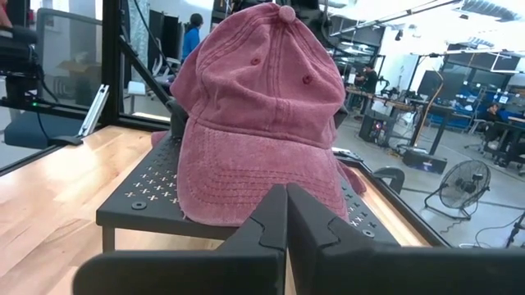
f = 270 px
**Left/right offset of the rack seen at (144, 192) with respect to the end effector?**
Left 9.6 centimeters.

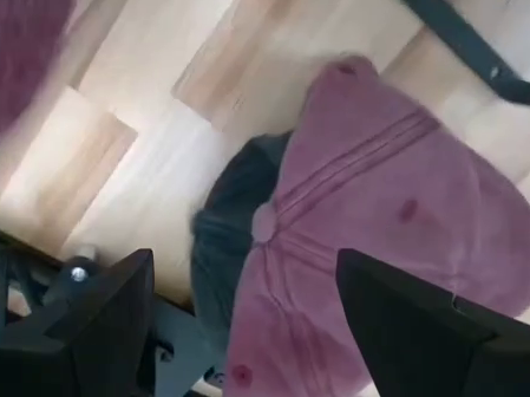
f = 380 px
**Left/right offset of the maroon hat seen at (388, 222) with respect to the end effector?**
Right 6.0 centimeters.

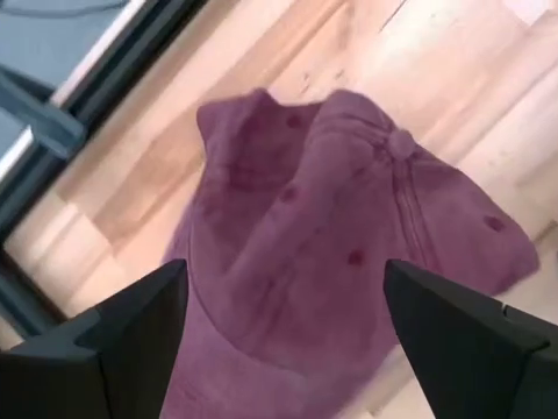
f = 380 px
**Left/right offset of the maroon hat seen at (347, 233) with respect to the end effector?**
Right 3.5 centimeters.

